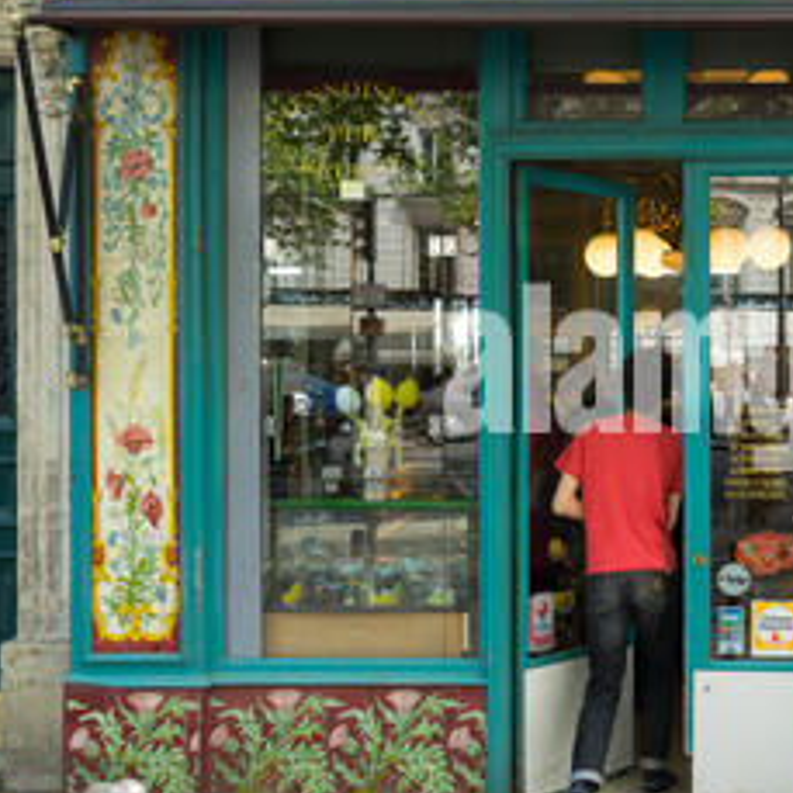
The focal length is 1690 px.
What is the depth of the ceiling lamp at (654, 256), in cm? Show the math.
Endpoints: (651, 229), (651, 278)
Actual span ~ 22.6 cm
Span in the image = 278 - 229 = 49 px
Depth = focal length * actual span / span in the image = 1690 * 22.6 / 49 = 779.5 cm
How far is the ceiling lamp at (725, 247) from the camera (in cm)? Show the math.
Endpoints: (727, 226), (727, 274)
Actual span ~ 19.6 cm
Span in the image = 274 - 226 = 48 px
Depth = focal length * actual span / span in the image = 1690 * 19.6 / 48 = 690.1 cm
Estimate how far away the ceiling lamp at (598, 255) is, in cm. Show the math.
Endpoints: (602, 230), (602, 279)
Actual span ~ 21.2 cm
Span in the image = 279 - 230 = 49 px
Depth = focal length * actual span / span in the image = 1690 * 21.2 / 49 = 731.2 cm
